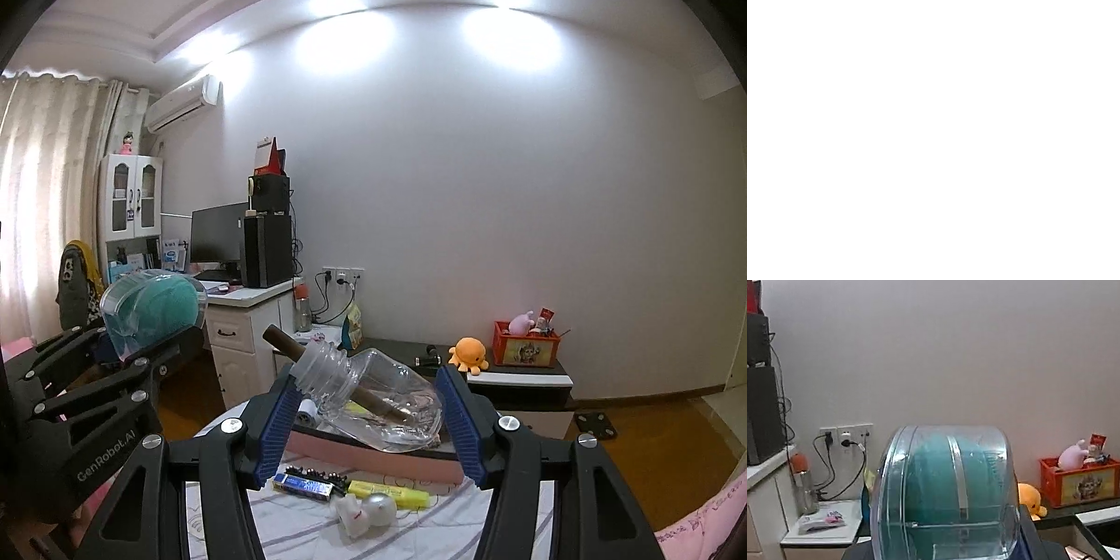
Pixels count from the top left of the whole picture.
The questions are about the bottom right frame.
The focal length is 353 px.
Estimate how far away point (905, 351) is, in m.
1.467
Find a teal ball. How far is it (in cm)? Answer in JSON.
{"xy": [949, 515], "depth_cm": 7.9}
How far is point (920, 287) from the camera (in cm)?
143.0
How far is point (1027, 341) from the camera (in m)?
1.495
